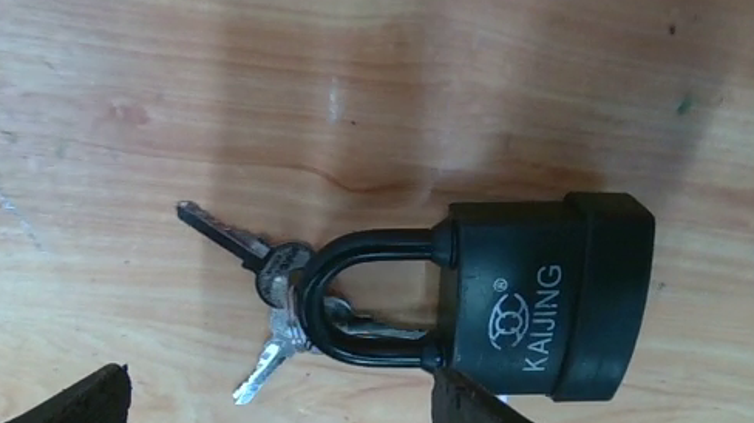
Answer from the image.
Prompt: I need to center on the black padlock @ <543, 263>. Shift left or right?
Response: right

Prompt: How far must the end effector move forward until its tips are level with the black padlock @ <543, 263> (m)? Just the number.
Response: 0.032

